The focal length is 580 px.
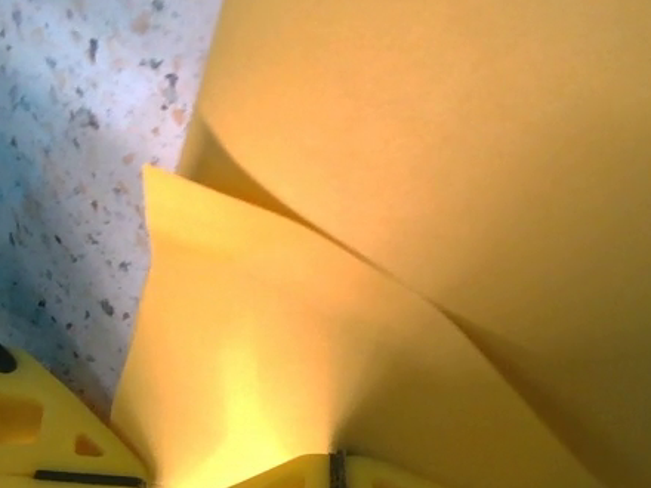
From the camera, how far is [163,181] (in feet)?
0.306

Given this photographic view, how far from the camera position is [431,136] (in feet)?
0.225

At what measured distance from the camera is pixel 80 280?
4.59 inches

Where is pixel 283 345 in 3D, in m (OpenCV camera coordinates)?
(-0.007, 0.016, 0.090)

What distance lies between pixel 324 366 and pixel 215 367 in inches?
0.95

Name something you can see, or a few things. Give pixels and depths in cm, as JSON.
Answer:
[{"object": "sheet", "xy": [521, 130], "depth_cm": 6.3}]

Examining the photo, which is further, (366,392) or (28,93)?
(28,93)

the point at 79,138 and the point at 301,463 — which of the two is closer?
the point at 301,463

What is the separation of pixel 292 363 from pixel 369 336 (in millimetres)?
16

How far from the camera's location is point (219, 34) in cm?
8.1

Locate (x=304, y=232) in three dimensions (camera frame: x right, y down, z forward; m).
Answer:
(-0.003, -0.001, 0.081)

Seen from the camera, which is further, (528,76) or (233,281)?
(233,281)

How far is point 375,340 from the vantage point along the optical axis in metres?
0.079

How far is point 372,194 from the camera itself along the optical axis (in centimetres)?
7.5

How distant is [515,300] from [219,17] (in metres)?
0.054

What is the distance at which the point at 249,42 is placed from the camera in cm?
7.9

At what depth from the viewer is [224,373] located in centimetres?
9.9
